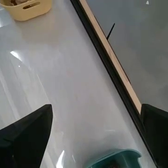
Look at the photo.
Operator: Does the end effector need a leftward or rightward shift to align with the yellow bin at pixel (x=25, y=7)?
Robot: left
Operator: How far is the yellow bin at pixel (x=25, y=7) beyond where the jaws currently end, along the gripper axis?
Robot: 34.4 cm
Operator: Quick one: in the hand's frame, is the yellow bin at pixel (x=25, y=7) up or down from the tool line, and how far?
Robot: 10.6 cm up
